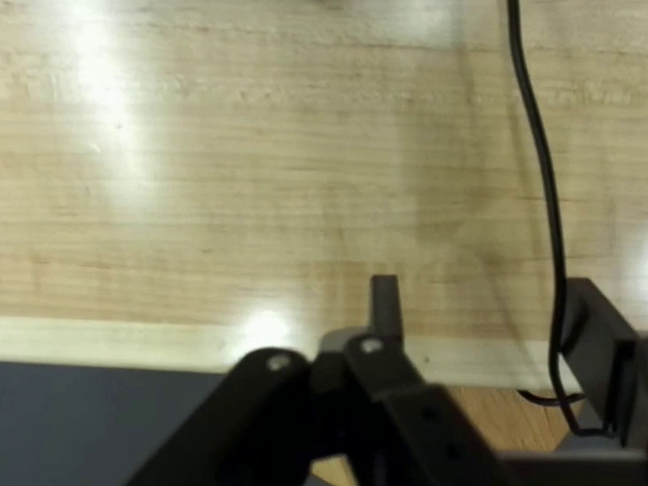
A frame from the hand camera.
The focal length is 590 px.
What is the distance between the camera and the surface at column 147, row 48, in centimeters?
19.7 centimeters
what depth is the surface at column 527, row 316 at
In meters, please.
0.198 meters
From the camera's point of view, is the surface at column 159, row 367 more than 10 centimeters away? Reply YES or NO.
YES
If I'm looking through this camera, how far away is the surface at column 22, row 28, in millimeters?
204 millimeters
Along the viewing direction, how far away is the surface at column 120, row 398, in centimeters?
149.0 centimeters
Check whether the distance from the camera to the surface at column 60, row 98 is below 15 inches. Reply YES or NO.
YES
